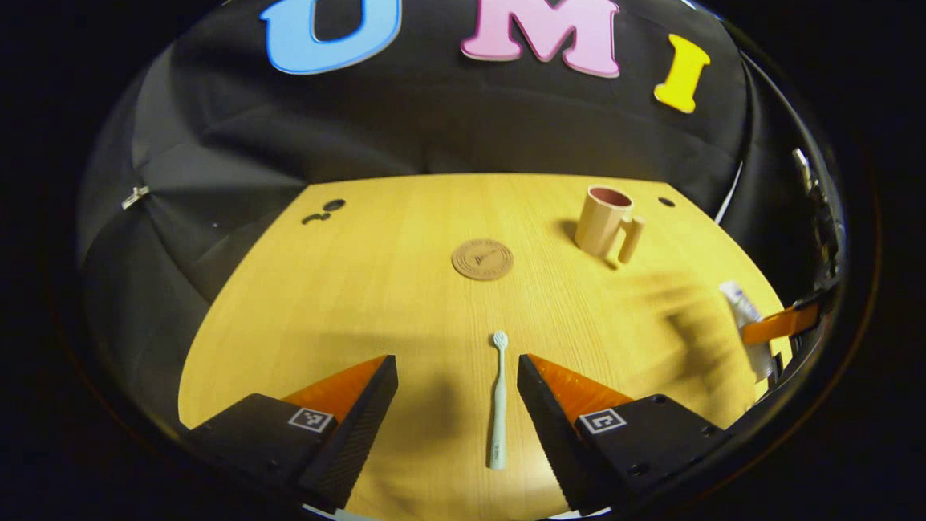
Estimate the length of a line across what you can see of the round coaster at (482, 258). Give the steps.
Actual span ≈ 8.9 cm
Edge pixels: (452, 259), (513, 259)
Span in the image = 513 − 452 = 61 px
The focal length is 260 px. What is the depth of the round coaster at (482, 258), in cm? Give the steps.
Distance from the camera = focal length × actual span / span in the image = 260 × 8.9 / 61 = 37.9 cm
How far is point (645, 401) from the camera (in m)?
0.07
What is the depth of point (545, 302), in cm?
30.4
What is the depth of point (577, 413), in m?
0.08
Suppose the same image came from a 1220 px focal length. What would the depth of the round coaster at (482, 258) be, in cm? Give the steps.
Distance from the camera = focal length × actual span / span in the image = 1220 × 8.9 / 61 = 178.0 cm
